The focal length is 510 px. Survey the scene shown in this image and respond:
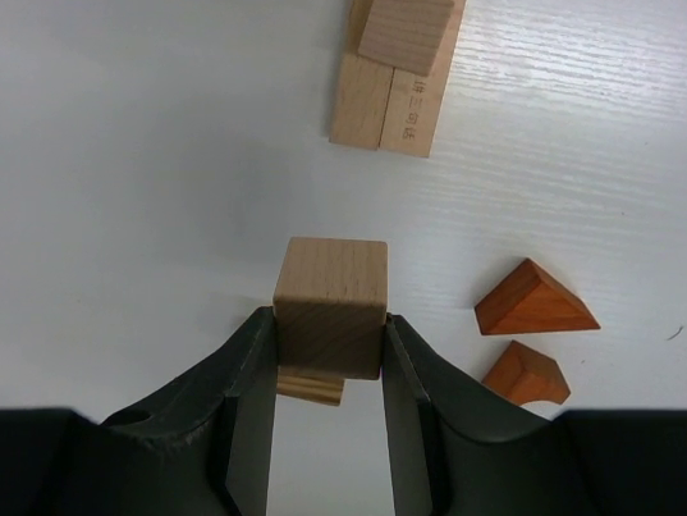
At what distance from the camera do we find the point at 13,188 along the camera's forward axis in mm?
286

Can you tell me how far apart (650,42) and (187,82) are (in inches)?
8.63

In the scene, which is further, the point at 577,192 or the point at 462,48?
the point at 577,192

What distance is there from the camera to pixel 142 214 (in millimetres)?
284

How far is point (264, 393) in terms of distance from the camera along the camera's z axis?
0.114 meters

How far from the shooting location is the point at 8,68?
0.258 metres

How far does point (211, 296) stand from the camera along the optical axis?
11.82 inches

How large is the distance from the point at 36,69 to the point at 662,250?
34.0 centimetres

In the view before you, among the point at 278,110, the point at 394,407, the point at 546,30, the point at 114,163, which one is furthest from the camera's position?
the point at 114,163

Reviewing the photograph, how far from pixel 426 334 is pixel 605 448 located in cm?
26.6

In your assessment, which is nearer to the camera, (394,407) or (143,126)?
(394,407)

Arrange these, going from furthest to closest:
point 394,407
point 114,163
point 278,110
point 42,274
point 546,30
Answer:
1. point 42,274
2. point 114,163
3. point 278,110
4. point 546,30
5. point 394,407

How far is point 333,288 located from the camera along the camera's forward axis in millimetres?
133

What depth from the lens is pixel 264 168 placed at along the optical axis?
266mm

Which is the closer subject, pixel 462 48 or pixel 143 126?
pixel 462 48

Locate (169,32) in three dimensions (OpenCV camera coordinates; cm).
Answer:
(-8.6, -11.1, 24.3)

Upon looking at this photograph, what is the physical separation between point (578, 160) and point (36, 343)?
1.136 feet

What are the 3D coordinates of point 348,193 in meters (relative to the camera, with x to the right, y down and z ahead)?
(0.003, -0.034, 0.267)

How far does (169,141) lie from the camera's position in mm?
265

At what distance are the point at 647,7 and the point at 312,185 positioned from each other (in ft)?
0.569

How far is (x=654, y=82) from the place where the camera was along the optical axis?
23.0cm

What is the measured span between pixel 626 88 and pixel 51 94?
28.8cm

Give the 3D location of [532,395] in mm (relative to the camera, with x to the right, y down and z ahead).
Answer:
(101, 73, 270)
